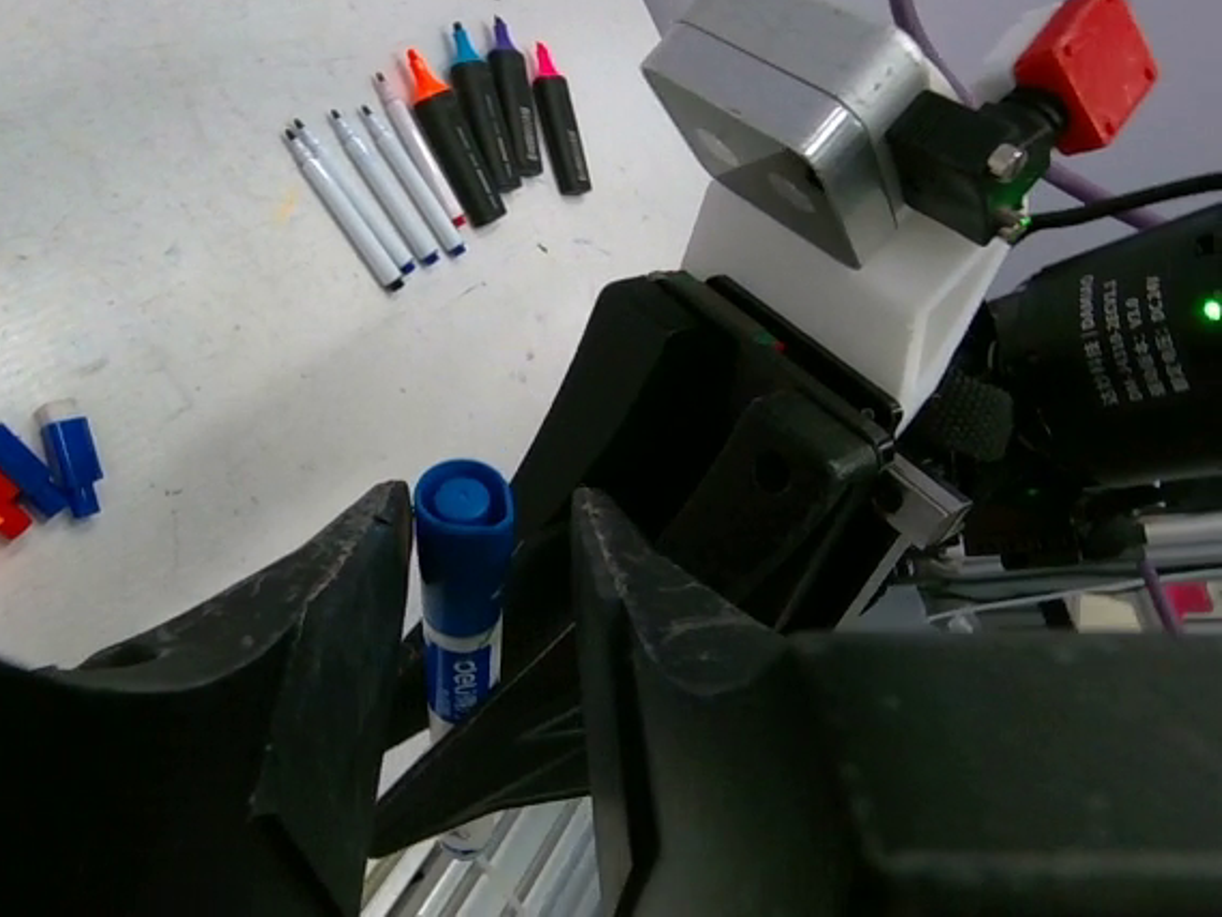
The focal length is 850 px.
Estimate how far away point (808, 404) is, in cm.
14.9
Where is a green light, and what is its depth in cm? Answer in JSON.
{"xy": [1212, 310], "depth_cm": 15.9}
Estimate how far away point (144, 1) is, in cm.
35.0
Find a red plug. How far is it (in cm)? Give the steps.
Position in the image: (1089, 63)
Opposite edges: (1053, 13), (1125, 123)
Apparent size = √((1125 - 1053)² + (123 - 13)²) = 131 px
Physical size ≈ 2.0 cm
Distance = focal length · physical size / apparent size = 850 · 2.0 / 131 = 13.0 cm
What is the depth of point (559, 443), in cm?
17.9
